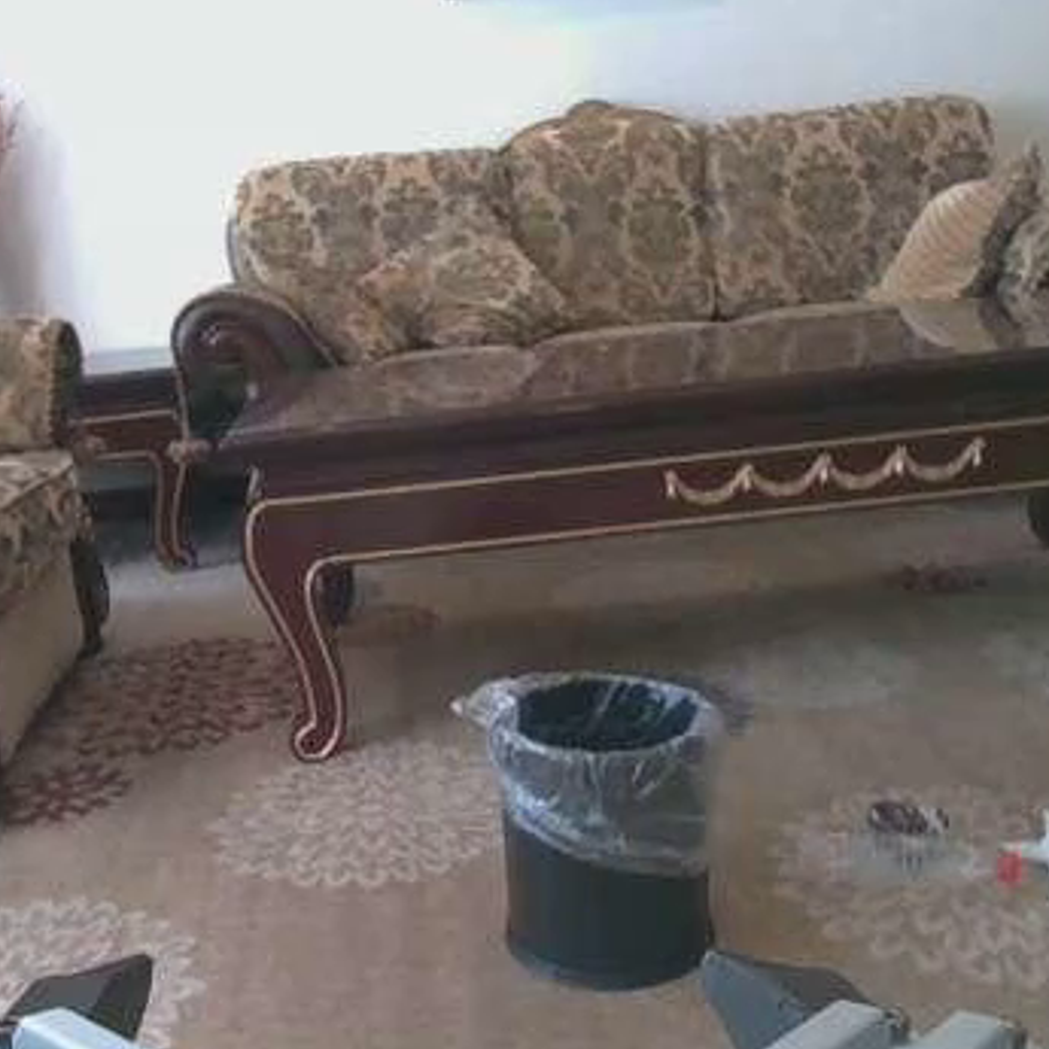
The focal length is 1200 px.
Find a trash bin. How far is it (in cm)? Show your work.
Location: (624, 898)
Edge pixels: (589, 676), (589, 986)
Apparent size = 986 - 676 = 310 px
Real size: about 33.9 cm
Distance = focal length * real size / apparent size = 1200 * 33.9 / 310 = 131.2 cm
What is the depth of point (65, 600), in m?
2.267
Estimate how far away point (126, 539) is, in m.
3.465
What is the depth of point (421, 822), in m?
1.628
